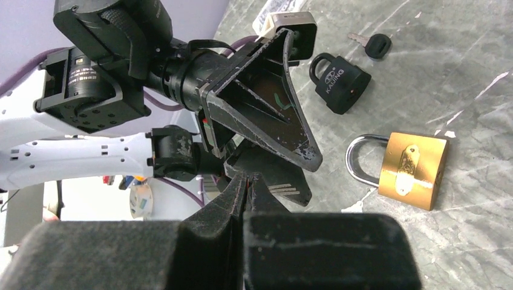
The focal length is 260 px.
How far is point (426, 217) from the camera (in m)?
0.25
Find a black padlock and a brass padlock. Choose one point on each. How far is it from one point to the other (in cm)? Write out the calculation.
Black padlock: pixel (342, 83), depth ~ 30.3 cm
Brass padlock: pixel (408, 181), depth ~ 24.9 cm
Difference in the image plane ~ 11.6 cm
Depth difference = 30.3 - 24.9 = 5.4 cm
Straight-line distance = sqrt(difference in the image plane**2 + depth difference**2) = sqrt(11.6**2 + 5.4**2) = 12.8 cm
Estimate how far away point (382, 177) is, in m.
0.27
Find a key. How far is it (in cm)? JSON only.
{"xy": [376, 43], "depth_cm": 29.7}
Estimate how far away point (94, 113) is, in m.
0.24
